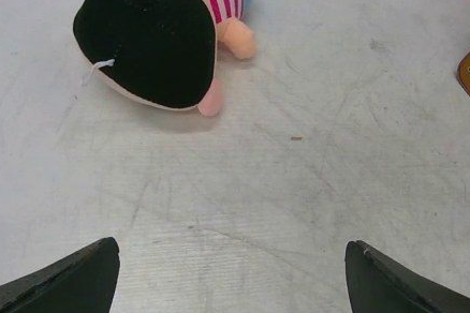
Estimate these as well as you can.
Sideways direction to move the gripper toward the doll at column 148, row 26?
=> left
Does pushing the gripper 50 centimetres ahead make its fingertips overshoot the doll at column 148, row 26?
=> Yes.
